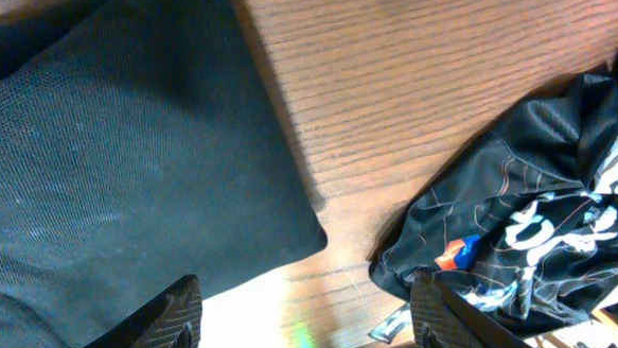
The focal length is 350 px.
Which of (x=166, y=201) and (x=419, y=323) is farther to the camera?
(x=166, y=201)

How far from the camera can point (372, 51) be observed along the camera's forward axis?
0.16 metres

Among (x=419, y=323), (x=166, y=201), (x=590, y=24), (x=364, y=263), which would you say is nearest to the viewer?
(x=419, y=323)

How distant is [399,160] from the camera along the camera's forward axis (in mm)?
202

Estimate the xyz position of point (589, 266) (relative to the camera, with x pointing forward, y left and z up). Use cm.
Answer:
(30.9, -25.2, -8.3)

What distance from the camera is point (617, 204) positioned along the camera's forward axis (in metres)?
0.24

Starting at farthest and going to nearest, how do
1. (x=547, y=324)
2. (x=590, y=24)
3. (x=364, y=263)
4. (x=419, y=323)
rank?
(x=547, y=324)
(x=364, y=263)
(x=590, y=24)
(x=419, y=323)

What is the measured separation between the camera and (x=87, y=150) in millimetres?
138

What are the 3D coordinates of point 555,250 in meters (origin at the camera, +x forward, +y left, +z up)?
(0.307, -0.220, -0.069)

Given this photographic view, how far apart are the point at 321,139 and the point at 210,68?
67 millimetres

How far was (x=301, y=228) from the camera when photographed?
0.19m

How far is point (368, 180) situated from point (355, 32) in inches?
3.36

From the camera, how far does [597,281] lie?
1.050ft

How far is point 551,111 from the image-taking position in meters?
0.20

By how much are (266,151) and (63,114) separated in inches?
3.24

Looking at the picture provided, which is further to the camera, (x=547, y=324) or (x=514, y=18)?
(x=547, y=324)

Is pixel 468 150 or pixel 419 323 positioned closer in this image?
pixel 419 323

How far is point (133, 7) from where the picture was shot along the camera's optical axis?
0.12m

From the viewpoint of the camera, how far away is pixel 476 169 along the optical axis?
208 millimetres

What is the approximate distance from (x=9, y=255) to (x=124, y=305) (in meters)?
0.07

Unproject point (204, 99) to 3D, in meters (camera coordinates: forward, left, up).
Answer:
(0.142, 0.044, 0.031)

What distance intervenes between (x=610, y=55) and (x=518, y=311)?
0.24 meters

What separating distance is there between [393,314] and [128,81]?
26.7cm
